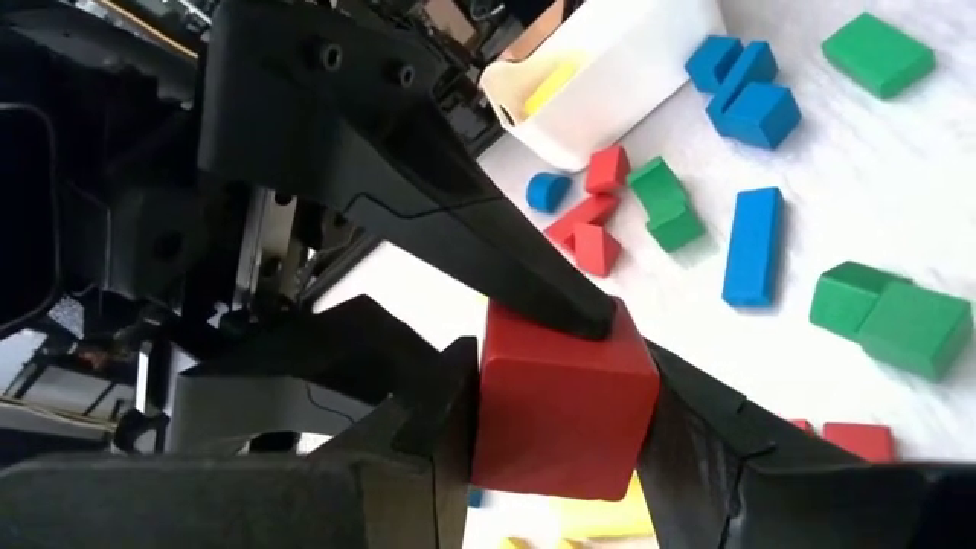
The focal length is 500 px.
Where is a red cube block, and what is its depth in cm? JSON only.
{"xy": [563, 403], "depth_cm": 8.5}
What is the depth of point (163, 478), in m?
0.036
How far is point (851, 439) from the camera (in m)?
0.220
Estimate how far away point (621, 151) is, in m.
0.404
